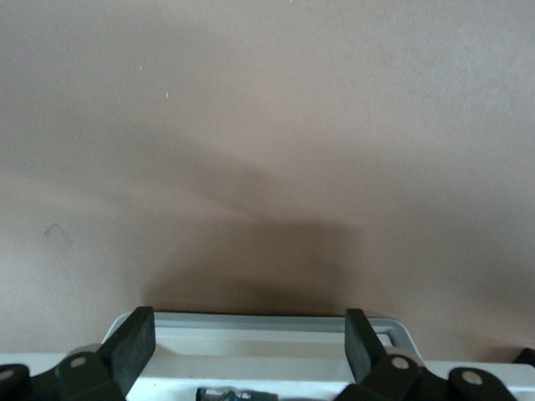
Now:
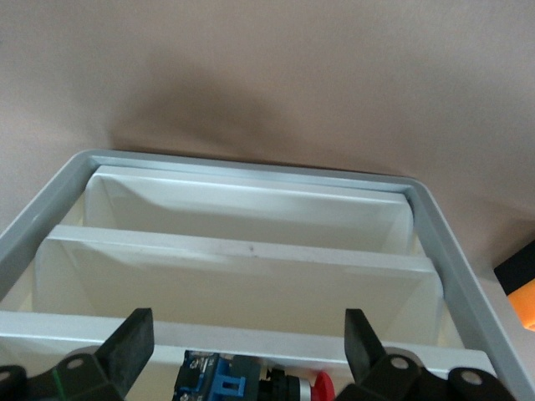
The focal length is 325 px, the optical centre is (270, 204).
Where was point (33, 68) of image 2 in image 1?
[89, 257]
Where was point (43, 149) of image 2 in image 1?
[86, 312]
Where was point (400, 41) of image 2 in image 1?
[361, 228]
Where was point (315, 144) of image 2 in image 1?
[308, 298]
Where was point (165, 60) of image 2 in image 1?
[189, 248]
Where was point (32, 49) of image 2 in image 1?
[91, 246]
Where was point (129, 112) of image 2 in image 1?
[159, 283]
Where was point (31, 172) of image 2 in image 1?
[71, 330]
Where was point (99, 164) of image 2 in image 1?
hidden
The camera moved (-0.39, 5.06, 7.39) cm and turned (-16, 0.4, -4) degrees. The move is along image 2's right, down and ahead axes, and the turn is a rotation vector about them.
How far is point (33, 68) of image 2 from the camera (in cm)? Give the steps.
In image 1: (89, 257)
Lens distortion: small
With the camera's turn undone = (89, 257) rotated by (16, -0.4, 4) degrees = (86, 153)
Disparity in y = 153 - 68 = 85 px
Pixels from centre = 153 - 204 = -51 px
Depth = (focal length × move down - pixels from centre × move ahead) / disparity = (325 × 5.06 - (-51) × 7.39) / 85 = (1644.5 - (-376.89)) / 85 = 2021.39 / 85 = 23.8 cm
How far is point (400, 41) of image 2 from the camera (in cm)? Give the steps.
In image 1: (361, 228)
Lens distortion: small
With the camera's turn undone = (361, 228) rotated by (16, -0.4, 4) degrees = (361, 143)
Disparity in y = 143 - 41 = 102 px
Pixels from centre = 143 - 204 = -61 px
Depth = (focal length × move down - pixels from centre × move ahead) / disparity = (325 × 5.06 - (-61) × 7.39) / 102 = (1644.5 - (-450.79)) / 102 = 2095.29 / 102 = 20.5 cm
